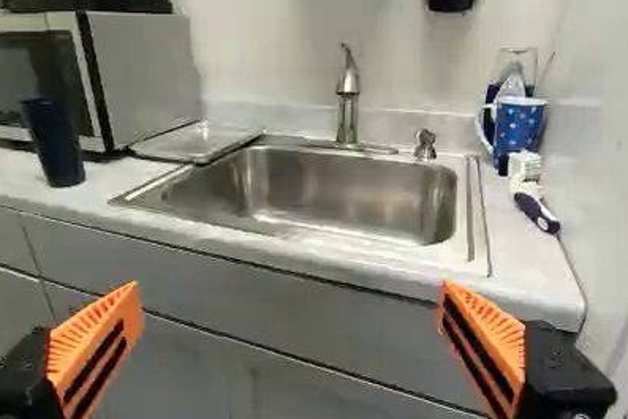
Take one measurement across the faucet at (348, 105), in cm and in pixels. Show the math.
True size: about 23.1 cm
Endpoints: (348, 46), (348, 144)
Apparent size = 144 - 46 = 98 px
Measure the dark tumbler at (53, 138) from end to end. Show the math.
True size: about 16.3 cm
Endpoints: (40, 99), (70, 186)
Apparent size = sqrt((70 - 40)^2 + (186 - 99)^2) = 92 px
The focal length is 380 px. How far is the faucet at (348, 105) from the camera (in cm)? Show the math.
Depth = focal length * true size / apparent size = 380 * 23.1 / 98 = 89.6 cm
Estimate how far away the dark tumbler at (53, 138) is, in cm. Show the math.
Depth = focal length * true size / apparent size = 380 * 16.3 / 92 = 67.3 cm
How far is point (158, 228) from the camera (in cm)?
59.5
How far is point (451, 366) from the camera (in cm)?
48.7
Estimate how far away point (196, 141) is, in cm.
95.9
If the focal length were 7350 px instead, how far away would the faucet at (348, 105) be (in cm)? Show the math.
Depth = focal length * true size / apparent size = 7350 * 23.1 / 98 = 1732.5 cm
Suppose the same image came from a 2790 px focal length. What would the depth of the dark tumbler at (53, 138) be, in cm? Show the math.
Depth = focal length * true size / apparent size = 2790 * 16.3 / 92 = 494.3 cm
